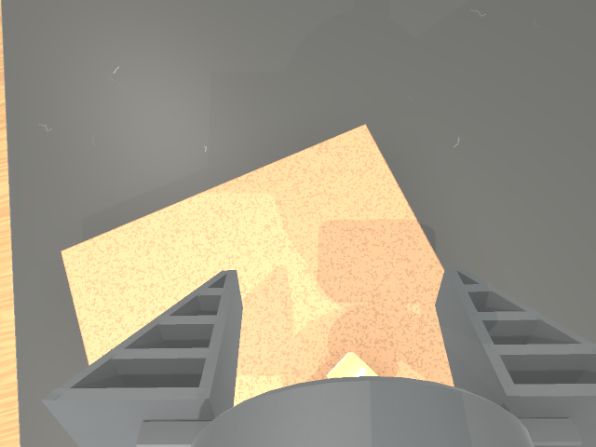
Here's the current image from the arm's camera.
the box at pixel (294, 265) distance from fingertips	9 cm
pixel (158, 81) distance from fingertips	22 cm
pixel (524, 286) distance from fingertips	14 cm
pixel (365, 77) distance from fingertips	18 cm
